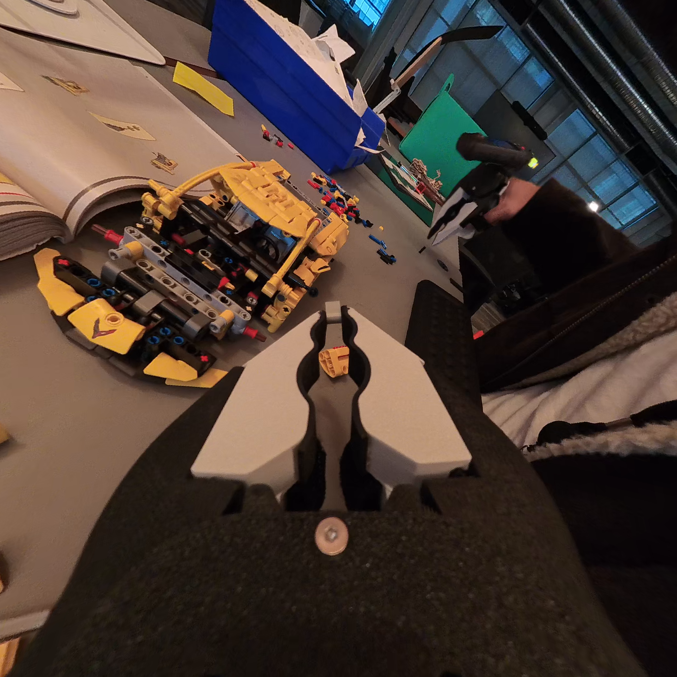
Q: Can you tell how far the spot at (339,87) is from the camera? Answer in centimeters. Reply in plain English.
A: The estimated depth of the spot at (339,87) from the camera is 50 centimeters.
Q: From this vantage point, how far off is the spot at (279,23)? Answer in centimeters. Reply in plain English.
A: In this image, the depth of the spot at (279,23) is roughly 48 centimeters.
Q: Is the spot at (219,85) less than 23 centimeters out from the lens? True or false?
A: false
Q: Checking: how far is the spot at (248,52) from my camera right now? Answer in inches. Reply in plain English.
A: In this image, the depth of the spot at (248,52) is roughly 18 inches.
